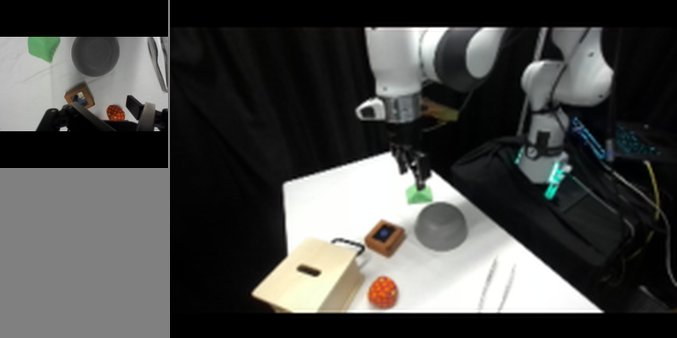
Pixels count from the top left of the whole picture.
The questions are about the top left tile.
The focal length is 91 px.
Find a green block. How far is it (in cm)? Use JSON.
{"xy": [43, 47], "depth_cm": 28.9}
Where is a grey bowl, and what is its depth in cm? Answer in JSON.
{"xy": [95, 55], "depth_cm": 28.0}
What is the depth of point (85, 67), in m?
0.299
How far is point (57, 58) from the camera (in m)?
0.343
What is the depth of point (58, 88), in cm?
37.2
